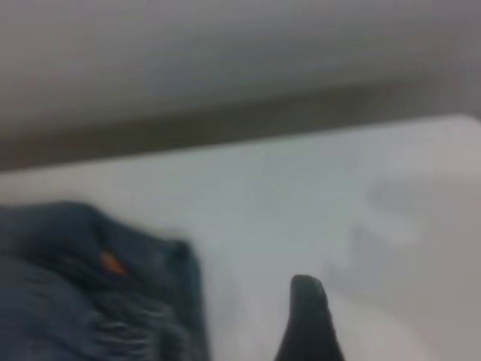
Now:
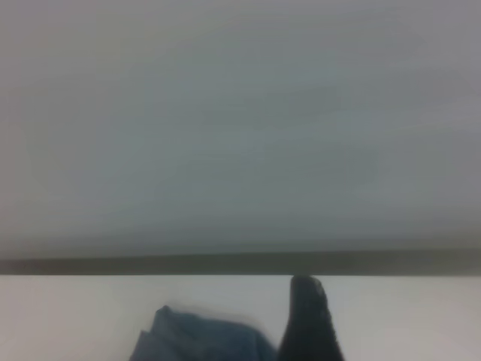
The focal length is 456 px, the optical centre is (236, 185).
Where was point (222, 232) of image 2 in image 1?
[25, 105]
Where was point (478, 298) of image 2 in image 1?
[372, 153]
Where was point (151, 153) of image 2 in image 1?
out of view
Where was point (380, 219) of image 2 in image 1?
[244, 59]
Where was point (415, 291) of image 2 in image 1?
[293, 154]
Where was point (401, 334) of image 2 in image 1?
[277, 213]
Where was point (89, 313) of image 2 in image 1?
out of view
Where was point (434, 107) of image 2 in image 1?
out of view
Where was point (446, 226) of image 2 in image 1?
[332, 58]
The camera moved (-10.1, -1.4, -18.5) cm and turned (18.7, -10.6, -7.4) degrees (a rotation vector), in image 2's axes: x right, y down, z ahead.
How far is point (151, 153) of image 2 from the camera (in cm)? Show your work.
In image 1: out of view, so can't triangulate
Depth ~ 60.3 cm
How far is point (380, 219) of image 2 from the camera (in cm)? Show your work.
In image 1: (244, 59)
Lens distortion: small
Corrected for the turn = (244, 59) rotated by (-18.7, 10.6, 7.4) degrees = (335, 217)
Parallax in x = 335 - 380 = -45 px
Pixels from centre = 335 - 236 = 99 px
Depth = (focal length * move right - pixels from centre * move ahead) / parallax = (456 * (-10.1) - 99 * (-18.5)) / (-45) = (-4605.6 - (-1831.5)) / (-45) = -2774.1 / (-45) = 61.6 cm
